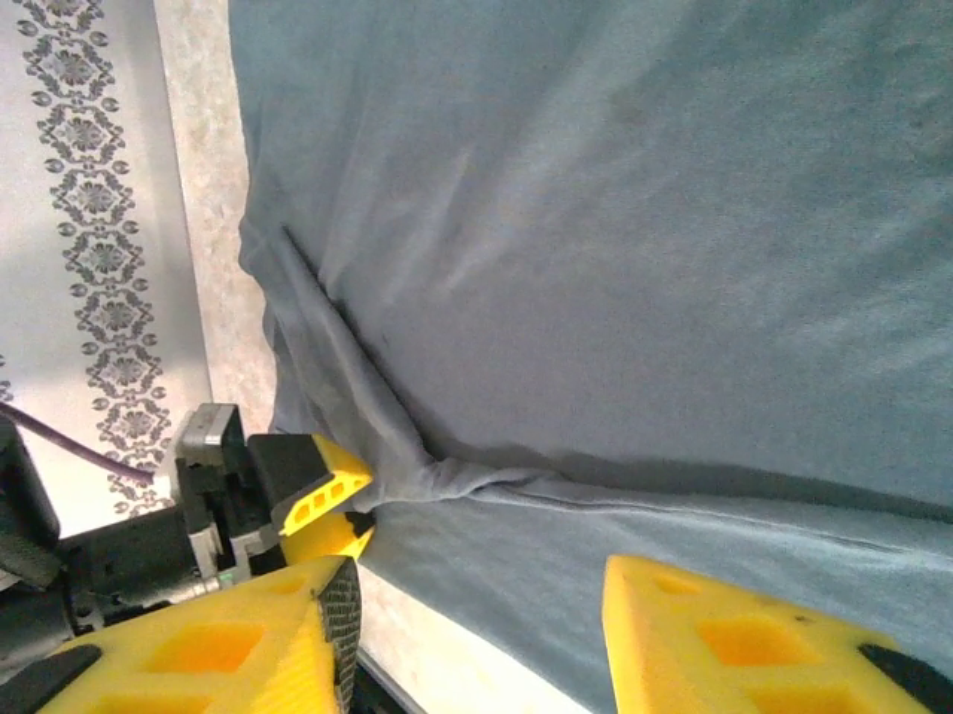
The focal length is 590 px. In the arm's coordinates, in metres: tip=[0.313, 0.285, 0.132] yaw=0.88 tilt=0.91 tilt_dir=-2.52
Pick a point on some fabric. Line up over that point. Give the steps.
Fabric: pixel (600, 264)
Spot straight below the gripper: (802, 421)
Gap right in the picture ≈ -0.073 m
Gap up in the picture ≈ 0.040 m
Picture right, in the arm's axes = (cos(yaw), sin(yaw)) = (cos(0.88), sin(0.88)) = (0.637, 0.771)
Picture up, in the arm's axes = (-sin(yaw), cos(yaw)) = (-0.771, 0.637)
Move = gap right · picture right + gap up · picture up = -0.073 · (0.637, 0.771) + 0.040 · (-0.771, 0.637) = (-0.077, -0.031) m
Target = tip + move = (0.313, 0.285) + (-0.077, -0.031) = (0.236, 0.254) m
Distance to move = √((-0.077)² + (-0.031)²) = 0.083 m
Already lined up (within 0.02 m)? 0.083 ≥ 0.02, so no
